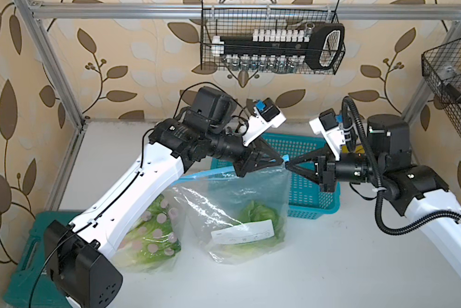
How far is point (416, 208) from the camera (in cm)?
52.5
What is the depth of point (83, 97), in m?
1.204
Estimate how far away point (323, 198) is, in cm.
97.4
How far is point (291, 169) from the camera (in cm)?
70.5
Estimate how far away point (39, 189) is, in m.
1.032
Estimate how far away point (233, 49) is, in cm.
86.9
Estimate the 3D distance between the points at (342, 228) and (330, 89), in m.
0.470
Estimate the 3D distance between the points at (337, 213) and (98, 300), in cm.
63.1
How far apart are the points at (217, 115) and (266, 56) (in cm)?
35.4
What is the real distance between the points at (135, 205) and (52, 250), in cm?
12.1
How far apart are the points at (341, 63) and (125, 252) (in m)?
0.719
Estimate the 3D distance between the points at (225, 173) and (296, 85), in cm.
54.4
